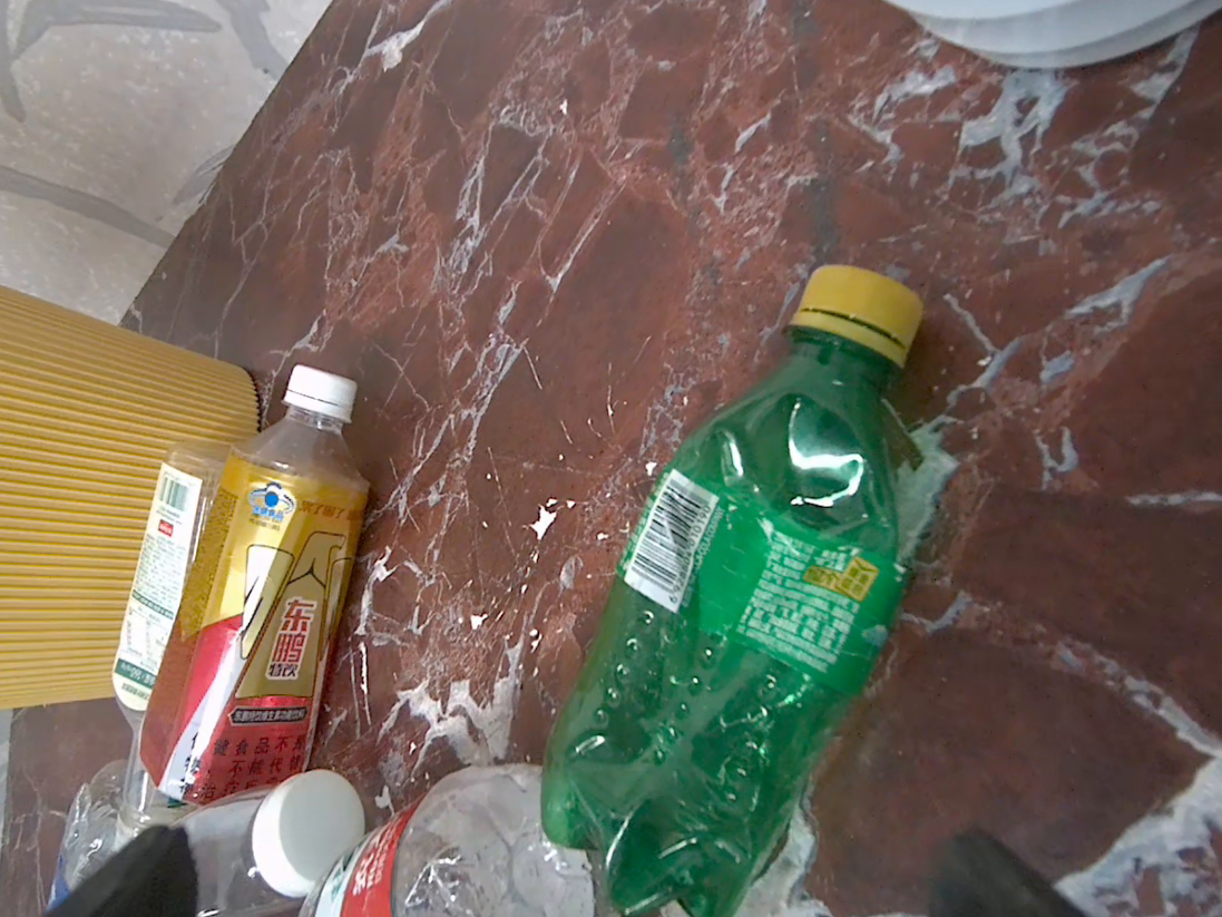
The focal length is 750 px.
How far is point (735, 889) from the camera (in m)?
0.183
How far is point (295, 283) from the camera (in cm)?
46.7
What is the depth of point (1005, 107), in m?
0.199
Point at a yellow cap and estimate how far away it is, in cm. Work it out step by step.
Position in the image: (864, 308)
Edges: (805, 288), (917, 329)
Size in the image = sqrt((917 - 805)^2 + (329 - 288)^2) = 119 px
Real size ≈ 2.9 cm
Distance = focal length * real size / size in the image = 750 * 2.9 / 119 = 18.3 cm
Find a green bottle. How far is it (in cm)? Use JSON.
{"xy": [761, 577], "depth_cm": 19.3}
